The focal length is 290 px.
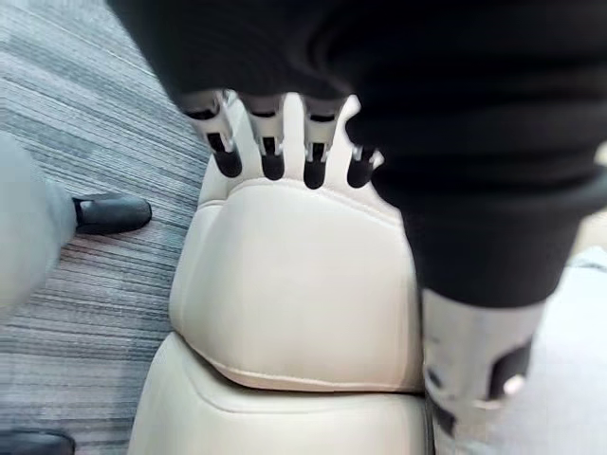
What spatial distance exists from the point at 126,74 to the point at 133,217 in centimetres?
25.5

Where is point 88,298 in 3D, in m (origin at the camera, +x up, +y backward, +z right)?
(-0.102, -0.469, -0.364)

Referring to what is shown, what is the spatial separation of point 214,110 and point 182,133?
1.716ft

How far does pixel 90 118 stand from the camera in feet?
1.56

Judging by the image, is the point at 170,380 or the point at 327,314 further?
the point at 170,380

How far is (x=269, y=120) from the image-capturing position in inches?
4.54

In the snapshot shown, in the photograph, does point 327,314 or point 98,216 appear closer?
point 327,314

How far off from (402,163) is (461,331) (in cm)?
6.5

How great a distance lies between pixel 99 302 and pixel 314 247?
0.42 metres

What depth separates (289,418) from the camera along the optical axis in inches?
10.16

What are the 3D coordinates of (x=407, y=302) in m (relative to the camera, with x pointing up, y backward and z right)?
(-0.076, -0.324, 0.109)

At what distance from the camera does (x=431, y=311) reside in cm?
9.6

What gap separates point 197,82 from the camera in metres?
0.07

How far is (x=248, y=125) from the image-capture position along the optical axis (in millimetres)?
339

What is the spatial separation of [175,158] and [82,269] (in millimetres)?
244

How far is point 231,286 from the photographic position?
26.0 cm

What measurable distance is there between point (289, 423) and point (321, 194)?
0.21 m

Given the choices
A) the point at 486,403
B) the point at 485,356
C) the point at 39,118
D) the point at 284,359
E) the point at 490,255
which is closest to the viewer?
the point at 490,255

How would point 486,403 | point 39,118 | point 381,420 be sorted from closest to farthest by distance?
1. point 486,403
2. point 381,420
3. point 39,118

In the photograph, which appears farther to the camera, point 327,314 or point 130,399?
point 130,399

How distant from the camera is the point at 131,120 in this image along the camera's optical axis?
50.4cm

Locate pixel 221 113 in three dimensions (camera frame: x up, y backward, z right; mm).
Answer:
(43, -102, -32)

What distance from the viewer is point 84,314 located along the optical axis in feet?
1.53
